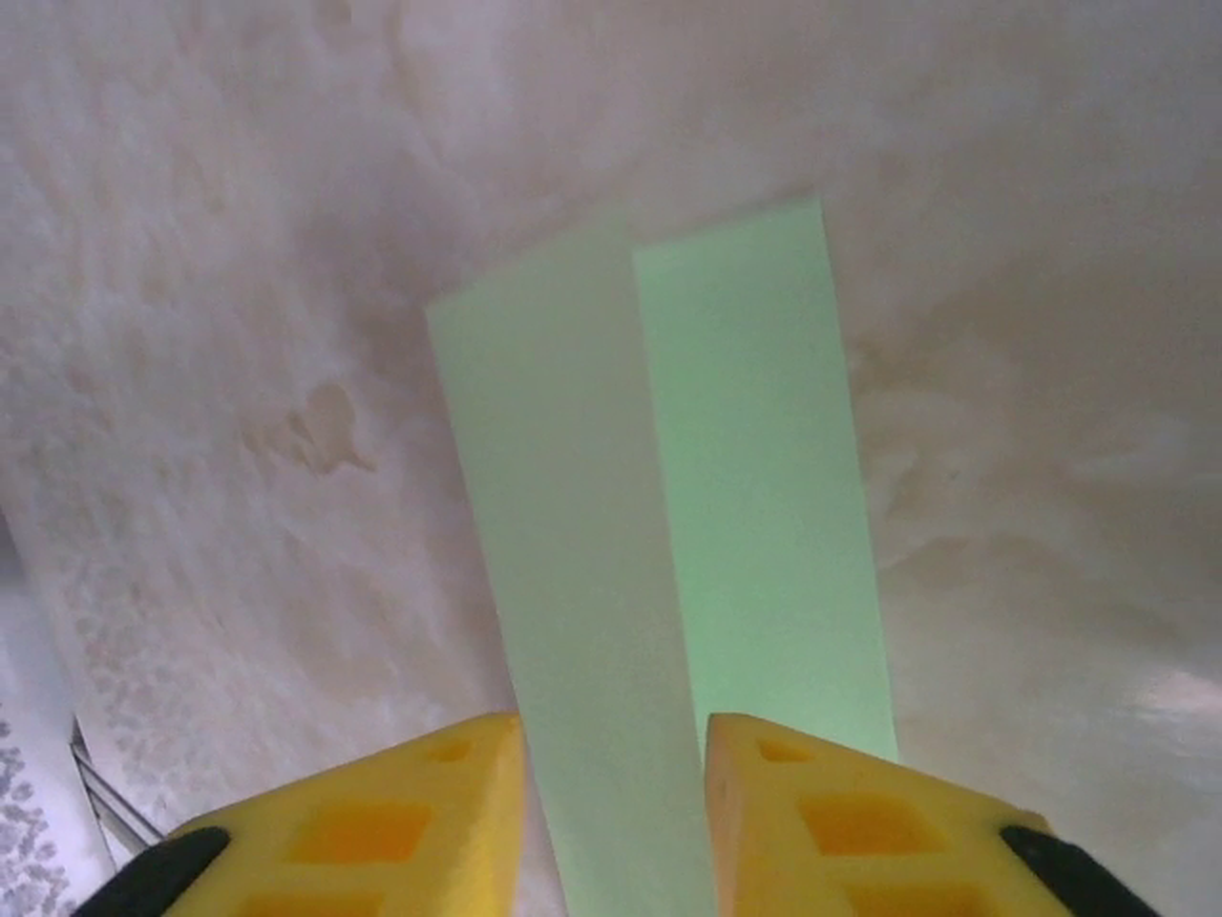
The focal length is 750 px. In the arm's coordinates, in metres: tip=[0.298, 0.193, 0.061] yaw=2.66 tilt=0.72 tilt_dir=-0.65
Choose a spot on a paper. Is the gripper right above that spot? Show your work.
Paper: pixel (766, 497)
Where the gripper would land: (801, 599)
Gap right in the image: about -0.007 m
Gap up in the image: about 0.018 m
Image right, in the arm's axes = (cos(yaw), sin(yaw)) = (cos(2.66), sin(2.66)) = (-0.886, 0.463)
Image up, in the arm's axes = (-sin(yaw), cos(yaw)) = (-0.463, -0.886)
Move = gap right * image right + gap up * image up = -0.007 * (-0.886, 0.463) + 0.018 * (-0.463, -0.886) = (-0.002, -0.019) m
Goal = tip + move = (0.298, 0.193) + (-0.002, -0.019) = (0.296, 0.174) m
Length of the move = sqrt((-0.002)^2 + (-0.019)^2) = 0.019 m
Lined up (within 0.02 m)? 0.019 < 0.02, so yes
